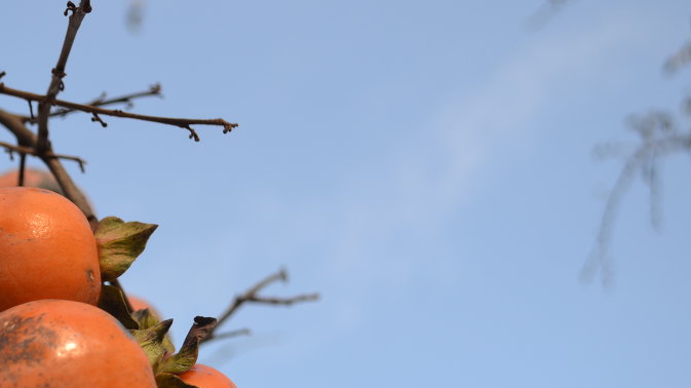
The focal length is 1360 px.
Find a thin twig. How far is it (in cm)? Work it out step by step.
Pixel: (121, 113)
Edges: (1, 90), (230, 130)
Span in the image = √((230 - 1)² + (130 - 90)²) = 232 px
Real span ≈ 7.7 cm
Depth = focal length · real span / span in the image = 1360 · 7.7 / 232 = 45.1 cm
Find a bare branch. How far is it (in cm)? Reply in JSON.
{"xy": [64, 53], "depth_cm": 43.7}
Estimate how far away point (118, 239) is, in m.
0.427
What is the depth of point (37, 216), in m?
0.404
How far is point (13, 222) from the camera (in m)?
0.401
